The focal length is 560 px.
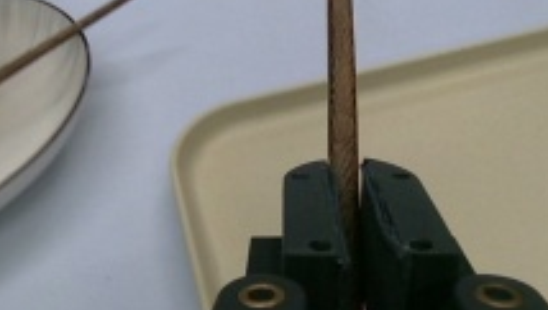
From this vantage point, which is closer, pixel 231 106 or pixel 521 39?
pixel 231 106

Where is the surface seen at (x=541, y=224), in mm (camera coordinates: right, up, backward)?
(102, -26, -208)

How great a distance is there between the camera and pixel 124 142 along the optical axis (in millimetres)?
257

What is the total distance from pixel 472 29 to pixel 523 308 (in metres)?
0.269

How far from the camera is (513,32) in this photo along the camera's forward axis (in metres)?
0.300

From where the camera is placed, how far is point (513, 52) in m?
0.275

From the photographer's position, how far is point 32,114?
0.861 feet

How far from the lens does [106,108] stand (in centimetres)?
27.5

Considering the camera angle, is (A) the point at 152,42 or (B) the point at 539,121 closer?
(B) the point at 539,121

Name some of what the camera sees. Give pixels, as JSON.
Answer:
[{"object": "chopstick", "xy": [339, 49]}]

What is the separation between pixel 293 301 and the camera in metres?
0.066

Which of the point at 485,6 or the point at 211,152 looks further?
the point at 485,6

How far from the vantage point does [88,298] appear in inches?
7.89

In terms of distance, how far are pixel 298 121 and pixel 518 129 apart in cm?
9.8

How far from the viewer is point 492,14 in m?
0.314

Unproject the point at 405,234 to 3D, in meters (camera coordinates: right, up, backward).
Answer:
(0.018, -0.011, -0.077)

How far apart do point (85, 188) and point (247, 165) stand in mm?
70

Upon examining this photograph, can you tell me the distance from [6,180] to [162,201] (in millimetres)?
59
